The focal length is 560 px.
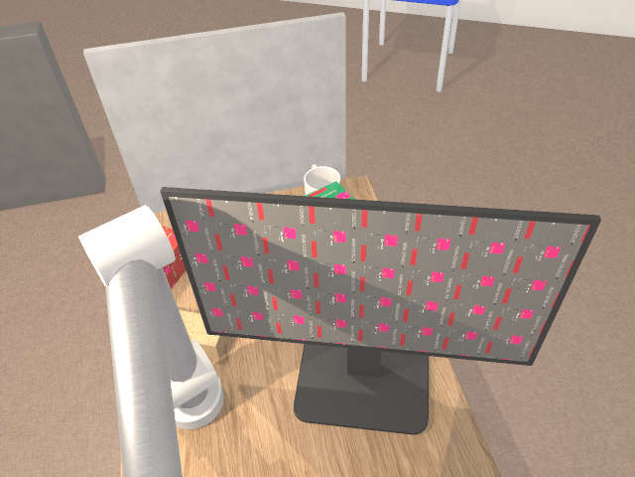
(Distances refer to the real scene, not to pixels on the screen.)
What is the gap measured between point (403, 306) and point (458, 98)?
2.159 metres

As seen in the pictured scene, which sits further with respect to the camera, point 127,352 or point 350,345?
point 350,345

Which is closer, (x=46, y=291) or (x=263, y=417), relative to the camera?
(x=263, y=417)

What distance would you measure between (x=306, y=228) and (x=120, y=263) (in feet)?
0.720

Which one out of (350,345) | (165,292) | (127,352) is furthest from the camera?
(350,345)

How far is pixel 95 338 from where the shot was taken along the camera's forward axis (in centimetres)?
185.2

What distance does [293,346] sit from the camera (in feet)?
3.306

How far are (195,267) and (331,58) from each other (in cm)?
77.5

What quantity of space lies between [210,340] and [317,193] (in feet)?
1.041

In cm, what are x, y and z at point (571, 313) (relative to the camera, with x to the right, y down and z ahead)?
(84.2, 24.8, 184.7)

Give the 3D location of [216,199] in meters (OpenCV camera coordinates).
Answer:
(-0.121, -0.047, 0.671)

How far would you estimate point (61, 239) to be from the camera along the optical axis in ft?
7.108

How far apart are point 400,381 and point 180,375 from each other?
0.365 m

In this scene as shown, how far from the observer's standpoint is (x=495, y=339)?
80.4 cm

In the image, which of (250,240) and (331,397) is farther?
(331,397)

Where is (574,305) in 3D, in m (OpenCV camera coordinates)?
(0.862, 0.224, 1.868)

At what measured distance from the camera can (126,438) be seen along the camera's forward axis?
57.7cm

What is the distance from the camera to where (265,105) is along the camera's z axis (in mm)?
1406

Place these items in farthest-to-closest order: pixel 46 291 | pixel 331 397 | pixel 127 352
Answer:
1. pixel 46 291
2. pixel 331 397
3. pixel 127 352

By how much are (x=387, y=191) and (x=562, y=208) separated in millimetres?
681

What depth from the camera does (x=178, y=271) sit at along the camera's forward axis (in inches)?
43.75

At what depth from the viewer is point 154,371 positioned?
601mm

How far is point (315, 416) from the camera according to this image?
905 millimetres
